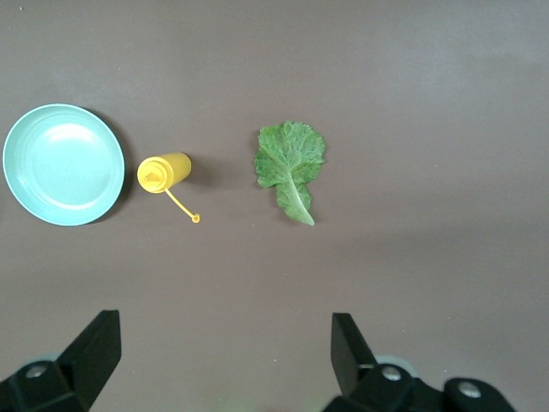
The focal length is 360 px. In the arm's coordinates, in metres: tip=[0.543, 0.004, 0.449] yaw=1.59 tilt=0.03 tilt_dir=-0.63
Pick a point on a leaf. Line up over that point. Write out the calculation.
Leaf: pixel (289, 159)
Spot straight below the gripper: (249, 187)
Error right in the image ≈ 0.066 m
Error up in the image ≈ 0.047 m
Image right, in the arm's axes = (cos(yaw), sin(yaw)) = (cos(1.59), sin(1.59)) = (-0.019, 1.000)
Image up, in the arm's axes = (-sin(yaw), cos(yaw)) = (-1.000, -0.019)
Move = error right × image right + error up × image up = 0.066 × (-0.019, 1.000) + 0.047 × (-1.000, -0.019) = (-0.048, 0.065) m
New position = tip + move = (0.543, 0.004) + (-0.048, 0.065) = (0.495, 0.069) m
Length of the move = √((-0.048)² + 0.065²) = 0.081 m
Lined up before the move (within 0.02 m)? 0.081 ≥ 0.02, so no
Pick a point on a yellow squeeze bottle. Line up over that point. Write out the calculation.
Yellow squeeze bottle: pixel (158, 173)
Spot straight below the gripper: (249, 187)
Error right in the image ≈ -0.111 m
Error up in the image ≈ 0.038 m
Image right, in the arm's axes = (cos(yaw), sin(yaw)) = (cos(1.59), sin(1.59)) = (-0.019, 1.000)
Image up, in the arm's axes = (-sin(yaw), cos(yaw)) = (-1.000, -0.019)
Move = error right × image right + error up × image up = -0.111 × (-0.019, 1.000) + 0.038 × (-1.000, -0.019) = (-0.036, -0.112) m
New position = tip + move = (0.543, 0.004) + (-0.036, -0.112) = (0.507, -0.108) m
Length of the move = √((-0.036)² + (-0.112)²) = 0.118 m
Lined up before the move (within 0.02 m)? 0.118 ≥ 0.02, so no
